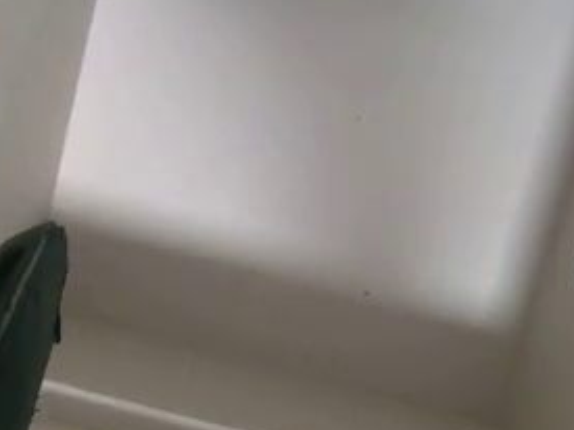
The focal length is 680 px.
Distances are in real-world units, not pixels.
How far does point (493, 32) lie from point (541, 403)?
22.4 centimetres

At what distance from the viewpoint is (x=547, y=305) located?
410 millimetres

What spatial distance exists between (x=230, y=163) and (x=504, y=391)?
0.751 feet

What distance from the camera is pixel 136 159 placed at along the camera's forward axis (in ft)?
1.43

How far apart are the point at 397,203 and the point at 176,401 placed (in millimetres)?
191

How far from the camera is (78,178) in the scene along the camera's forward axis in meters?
0.44

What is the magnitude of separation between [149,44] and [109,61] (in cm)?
2.7

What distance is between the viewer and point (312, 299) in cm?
44.2

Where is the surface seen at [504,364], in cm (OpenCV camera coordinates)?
(14.0, 9.7, 43.9)

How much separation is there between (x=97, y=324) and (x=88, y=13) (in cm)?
19.2

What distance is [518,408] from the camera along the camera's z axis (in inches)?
16.37

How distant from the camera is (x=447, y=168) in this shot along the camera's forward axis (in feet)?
1.43

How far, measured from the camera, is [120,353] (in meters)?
0.39

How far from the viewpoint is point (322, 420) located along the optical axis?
0.36 meters

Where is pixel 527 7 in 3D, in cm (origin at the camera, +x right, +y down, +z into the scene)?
(14.5, -12.5, 42.6)

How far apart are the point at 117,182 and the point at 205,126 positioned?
66 mm

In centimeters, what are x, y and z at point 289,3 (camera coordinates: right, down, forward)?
(0.1, -12.9, 43.1)

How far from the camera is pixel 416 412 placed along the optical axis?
16.57 inches
